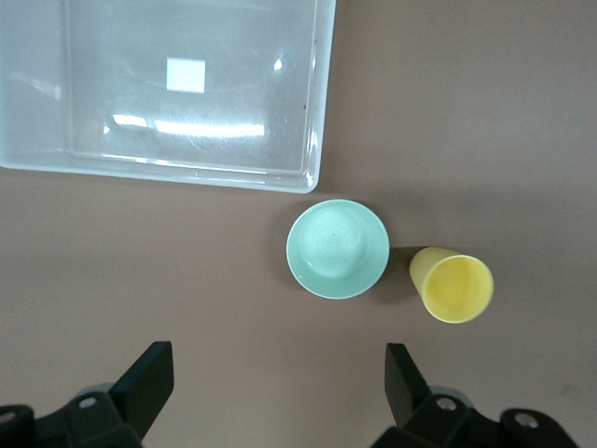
If I crop the image to keep only what lies left of the gripper, will the yellow cup still be in the crop?
[A] yes
[B] no
B
If the yellow cup swapped spots with whatever lies at the centre of the frame, would the yellow cup head right or left?
[A] right
[B] left
B
